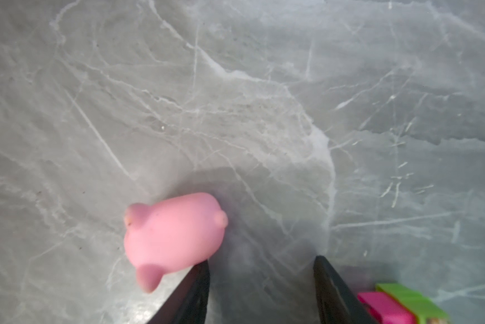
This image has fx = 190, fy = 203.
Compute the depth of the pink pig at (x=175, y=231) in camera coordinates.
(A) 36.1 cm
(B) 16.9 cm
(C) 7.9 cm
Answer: C
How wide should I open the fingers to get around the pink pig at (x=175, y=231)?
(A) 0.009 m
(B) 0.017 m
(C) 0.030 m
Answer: C
